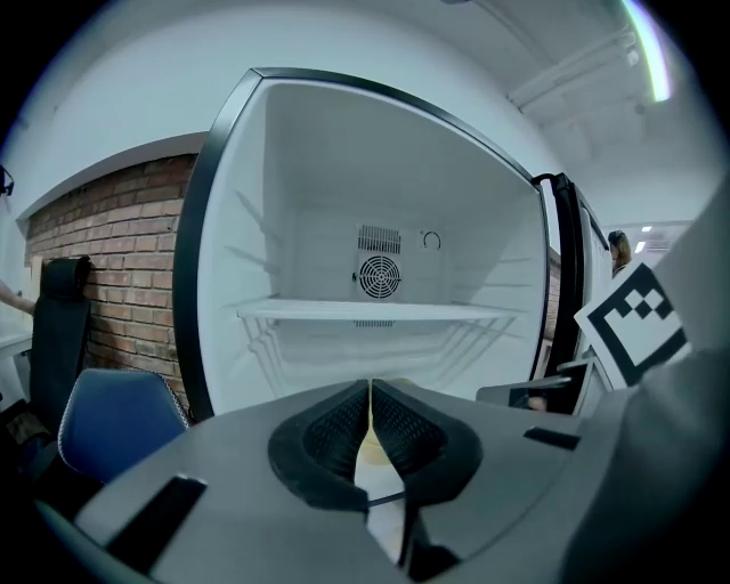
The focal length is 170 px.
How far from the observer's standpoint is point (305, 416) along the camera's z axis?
6.1cm

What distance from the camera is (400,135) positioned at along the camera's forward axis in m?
0.143

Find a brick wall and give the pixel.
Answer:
(104, 252)

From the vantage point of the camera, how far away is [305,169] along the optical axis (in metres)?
0.197

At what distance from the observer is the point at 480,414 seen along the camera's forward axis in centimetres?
5.7

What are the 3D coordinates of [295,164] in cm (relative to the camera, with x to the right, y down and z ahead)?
(-9.2, -16.7, 18.3)

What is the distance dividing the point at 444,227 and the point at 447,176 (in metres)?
0.178

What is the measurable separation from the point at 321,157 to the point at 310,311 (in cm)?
18.9

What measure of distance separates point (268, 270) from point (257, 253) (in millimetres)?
45

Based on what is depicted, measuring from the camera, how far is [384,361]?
0.358m

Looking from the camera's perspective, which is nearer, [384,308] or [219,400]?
[219,400]

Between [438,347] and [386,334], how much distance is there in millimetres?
145

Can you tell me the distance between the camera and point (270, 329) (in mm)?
219

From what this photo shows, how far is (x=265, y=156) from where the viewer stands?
12.1 cm

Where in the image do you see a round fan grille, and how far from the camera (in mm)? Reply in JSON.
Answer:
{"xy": [376, 275], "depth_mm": 328}

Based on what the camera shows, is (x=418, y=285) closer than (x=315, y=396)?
No

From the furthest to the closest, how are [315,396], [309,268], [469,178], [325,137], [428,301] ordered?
[428,301]
[309,268]
[469,178]
[325,137]
[315,396]

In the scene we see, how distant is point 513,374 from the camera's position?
0.717 ft

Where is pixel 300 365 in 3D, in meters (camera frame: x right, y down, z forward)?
(-0.128, 0.138, 0.305)
